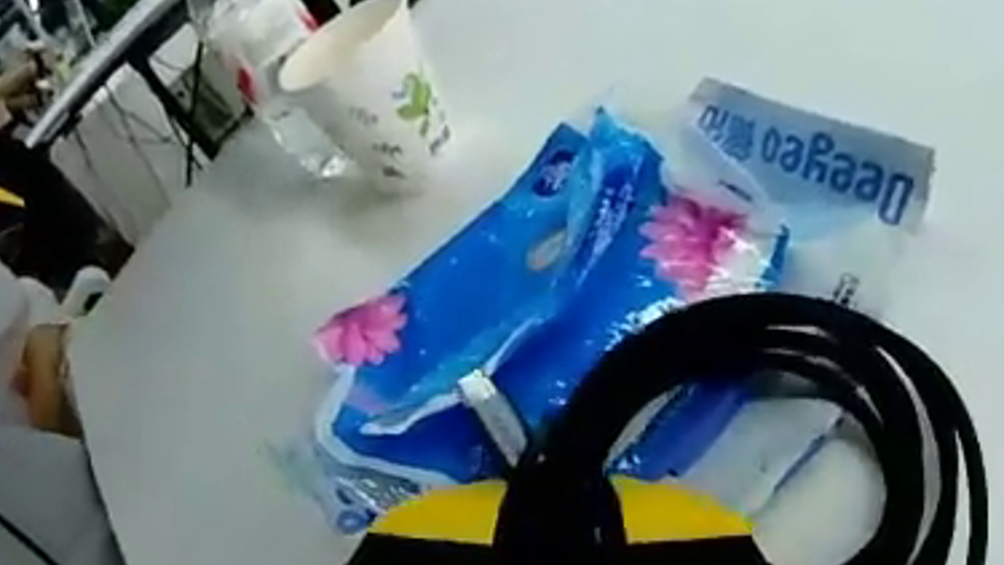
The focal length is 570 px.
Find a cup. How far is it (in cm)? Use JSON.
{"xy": [360, 76], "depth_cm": 22.2}
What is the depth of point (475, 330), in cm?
16.3
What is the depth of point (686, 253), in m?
0.169
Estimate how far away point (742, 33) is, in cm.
26.9
